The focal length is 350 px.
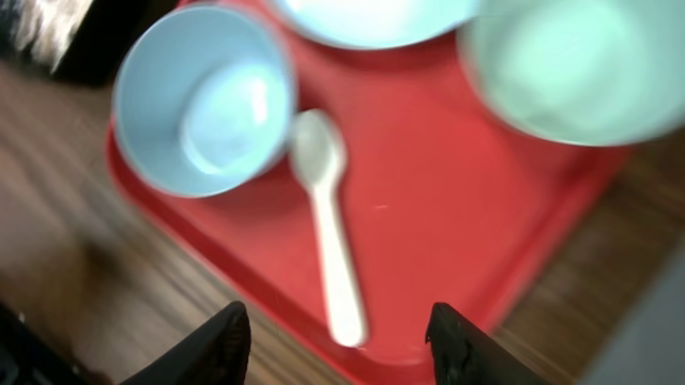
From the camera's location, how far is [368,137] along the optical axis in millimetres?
238

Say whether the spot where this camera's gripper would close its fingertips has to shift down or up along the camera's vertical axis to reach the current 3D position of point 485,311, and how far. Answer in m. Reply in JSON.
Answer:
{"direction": "down", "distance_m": 0.039}

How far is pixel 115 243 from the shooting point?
275mm

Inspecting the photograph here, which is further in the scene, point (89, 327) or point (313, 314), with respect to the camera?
point (89, 327)

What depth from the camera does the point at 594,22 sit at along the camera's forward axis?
0.210 metres

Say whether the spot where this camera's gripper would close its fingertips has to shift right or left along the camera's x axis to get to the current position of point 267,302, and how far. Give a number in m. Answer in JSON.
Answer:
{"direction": "left", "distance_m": 0.049}

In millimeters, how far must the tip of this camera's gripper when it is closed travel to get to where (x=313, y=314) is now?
155

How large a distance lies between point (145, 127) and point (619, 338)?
33.3 cm

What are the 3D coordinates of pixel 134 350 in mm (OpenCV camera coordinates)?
(-160, 124, 269)

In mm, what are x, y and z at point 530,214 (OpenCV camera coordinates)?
(121, 14, 219)

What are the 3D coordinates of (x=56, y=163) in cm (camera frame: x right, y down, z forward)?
(-23.7, -2.4, 28.8)

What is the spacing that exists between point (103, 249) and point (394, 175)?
238 mm

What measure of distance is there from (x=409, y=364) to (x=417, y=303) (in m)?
0.040

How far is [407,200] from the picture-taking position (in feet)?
0.762

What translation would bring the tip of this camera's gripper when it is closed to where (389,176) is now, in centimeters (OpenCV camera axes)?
(3.4, -4.5, 14.0)

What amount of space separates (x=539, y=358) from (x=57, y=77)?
0.384m

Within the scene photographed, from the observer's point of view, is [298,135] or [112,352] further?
[112,352]

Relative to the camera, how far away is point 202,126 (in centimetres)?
25.9

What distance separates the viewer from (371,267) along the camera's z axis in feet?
0.770

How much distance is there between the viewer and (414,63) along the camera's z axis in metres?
0.234

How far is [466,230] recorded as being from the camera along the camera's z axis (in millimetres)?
225

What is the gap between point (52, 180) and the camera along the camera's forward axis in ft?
0.944

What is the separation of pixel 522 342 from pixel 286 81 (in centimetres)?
22.3

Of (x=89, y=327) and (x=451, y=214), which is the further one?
(x=89, y=327)

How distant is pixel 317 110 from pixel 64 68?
0.607 feet
